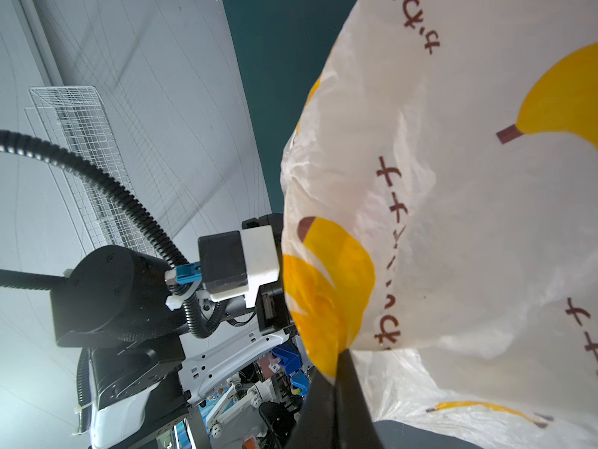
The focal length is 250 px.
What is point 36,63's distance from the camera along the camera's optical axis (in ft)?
2.075

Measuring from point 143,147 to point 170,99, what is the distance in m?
0.142

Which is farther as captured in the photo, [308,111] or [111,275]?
[111,275]

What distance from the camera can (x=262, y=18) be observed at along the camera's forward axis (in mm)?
583

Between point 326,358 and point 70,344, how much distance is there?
0.220 meters

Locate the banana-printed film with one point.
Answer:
(488, 233)

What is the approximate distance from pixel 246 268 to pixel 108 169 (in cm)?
63.0

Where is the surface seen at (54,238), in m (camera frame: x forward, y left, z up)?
(0.651, 0.544, -0.028)

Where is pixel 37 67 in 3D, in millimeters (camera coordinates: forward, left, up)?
(634, 571, 327)

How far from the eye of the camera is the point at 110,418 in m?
0.296

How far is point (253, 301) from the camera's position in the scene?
0.226 m

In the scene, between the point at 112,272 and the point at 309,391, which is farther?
the point at 112,272

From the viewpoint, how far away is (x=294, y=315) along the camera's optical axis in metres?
0.082

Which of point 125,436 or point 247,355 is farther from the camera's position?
point 247,355

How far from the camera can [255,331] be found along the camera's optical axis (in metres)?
0.551

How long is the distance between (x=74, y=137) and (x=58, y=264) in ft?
0.899

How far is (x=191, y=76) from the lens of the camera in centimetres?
73.7

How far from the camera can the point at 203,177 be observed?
77.6 cm
